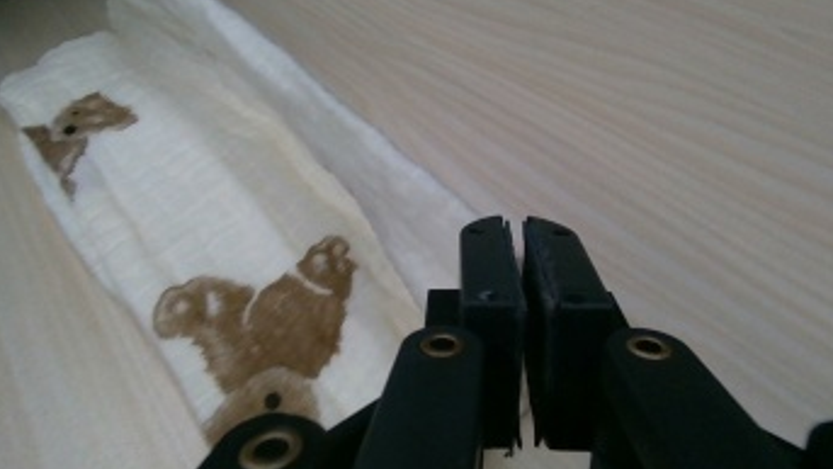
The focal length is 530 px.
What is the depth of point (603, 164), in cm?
20.3
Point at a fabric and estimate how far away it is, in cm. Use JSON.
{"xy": [241, 207], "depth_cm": 20.5}
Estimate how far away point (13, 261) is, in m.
0.198
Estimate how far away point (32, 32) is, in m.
0.301
